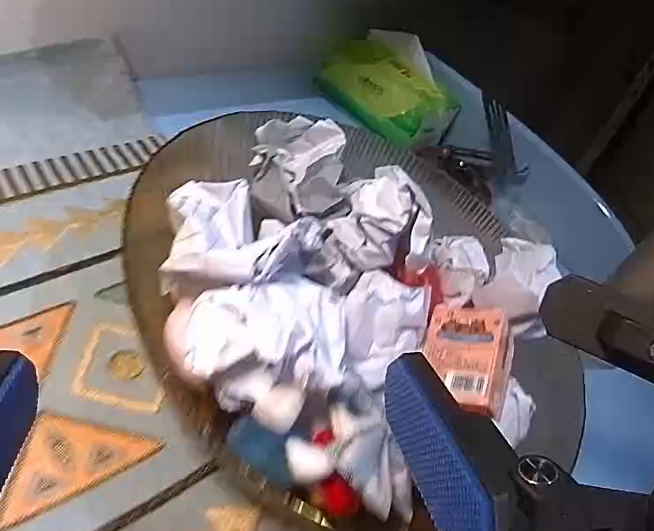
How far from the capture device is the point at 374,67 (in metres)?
0.55

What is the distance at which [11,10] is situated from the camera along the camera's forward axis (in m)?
0.29

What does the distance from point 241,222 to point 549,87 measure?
133.8 cm

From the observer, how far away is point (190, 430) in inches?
9.67

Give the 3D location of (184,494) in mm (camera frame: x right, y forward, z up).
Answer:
(-59, 222, -104)

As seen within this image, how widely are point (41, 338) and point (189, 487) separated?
3.98 inches

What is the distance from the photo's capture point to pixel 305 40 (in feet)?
1.81

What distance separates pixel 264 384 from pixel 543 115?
146.7cm

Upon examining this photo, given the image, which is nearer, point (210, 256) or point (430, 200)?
point (210, 256)

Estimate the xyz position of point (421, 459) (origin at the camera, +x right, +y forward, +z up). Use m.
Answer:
(0.020, 0.102, -0.038)

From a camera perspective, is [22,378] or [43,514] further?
[43,514]

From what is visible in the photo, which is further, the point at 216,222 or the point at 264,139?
the point at 264,139

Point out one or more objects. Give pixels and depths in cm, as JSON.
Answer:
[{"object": "orange box", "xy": [469, 357], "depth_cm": 27.1}, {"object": "green tissue pack", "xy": [388, 89], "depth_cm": 53.5}, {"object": "round woven tray", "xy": [146, 189], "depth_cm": 23.5}]

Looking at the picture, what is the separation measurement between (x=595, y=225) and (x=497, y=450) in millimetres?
527

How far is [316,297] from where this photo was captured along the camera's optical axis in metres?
0.22

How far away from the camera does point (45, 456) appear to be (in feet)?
0.66

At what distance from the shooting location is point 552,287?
15.8cm

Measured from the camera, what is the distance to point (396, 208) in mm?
264
